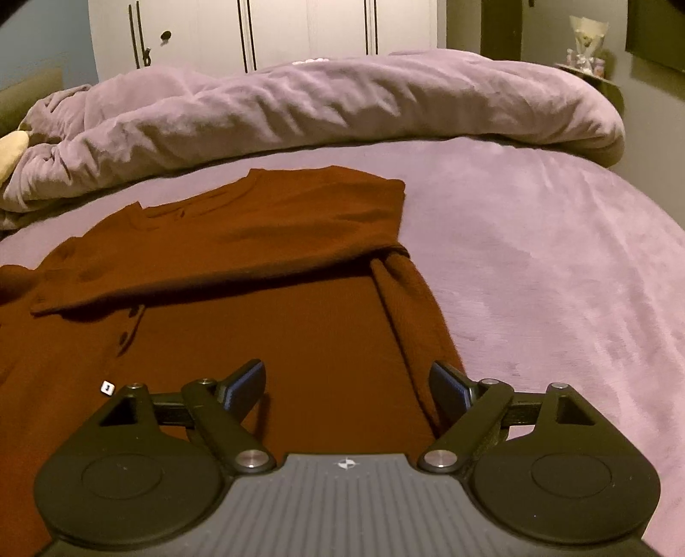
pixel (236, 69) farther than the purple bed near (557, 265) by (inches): 57
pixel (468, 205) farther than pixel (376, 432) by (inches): 7
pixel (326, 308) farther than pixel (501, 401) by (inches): 5
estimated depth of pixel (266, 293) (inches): 9
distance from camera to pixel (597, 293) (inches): 8
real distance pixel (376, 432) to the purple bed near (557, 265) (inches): 8
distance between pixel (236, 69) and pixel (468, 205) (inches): 84
